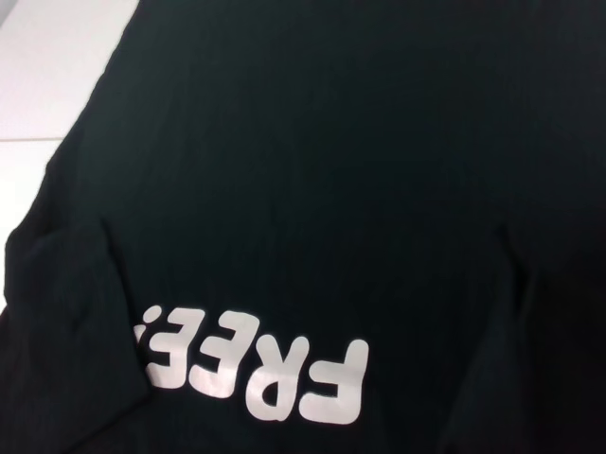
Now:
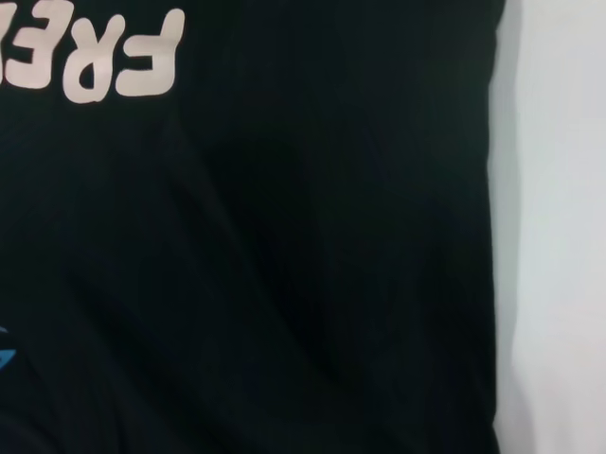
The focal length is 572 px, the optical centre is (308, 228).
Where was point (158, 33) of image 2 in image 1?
[342, 361]
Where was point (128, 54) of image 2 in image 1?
[313, 379]
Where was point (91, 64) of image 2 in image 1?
[275, 383]
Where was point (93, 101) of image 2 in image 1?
[275, 420]
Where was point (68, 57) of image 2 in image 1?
[253, 372]
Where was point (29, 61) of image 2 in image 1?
[215, 370]
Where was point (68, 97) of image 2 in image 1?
[250, 412]
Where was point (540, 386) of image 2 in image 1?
out of view
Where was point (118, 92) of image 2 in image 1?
[302, 414]
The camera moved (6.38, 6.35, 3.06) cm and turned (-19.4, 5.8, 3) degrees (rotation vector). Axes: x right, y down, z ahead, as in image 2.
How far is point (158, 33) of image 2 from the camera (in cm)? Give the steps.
In image 1: (342, 361)
Lens distortion: small
Without the rotation = (342, 361) rotated by (19.4, -5.8, -3) degrees = (285, 164)
Disparity in y = 164 - 33 = 131 px
Pixels from centre = 164 - 228 = -64 px
Depth = (focal length · move down - pixels from centre · move ahead) / disparity = (572 · 6.35 - (-64) · 3.06) / 131 = (3632.2 - (-195.84)) / 131 = 3828.04 / 131 = 29.2 cm
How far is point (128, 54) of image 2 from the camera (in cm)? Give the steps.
In image 1: (313, 379)
Lens distortion: small
Without the rotation = (313, 379) rotated by (19.4, -5.8, -3) degrees = (258, 183)
Disparity in x = 258 - 128 = 130 px
Pixels from centre = 258 - 308 = -50 px
Depth = (focal length · move right - pixels from centre · move ahead) / disparity = (572 · 6.38 - (-50) · 3.06) / 130 = (3649.36 - (-153)) / 130 = 3802.36 / 130 = 29.2 cm
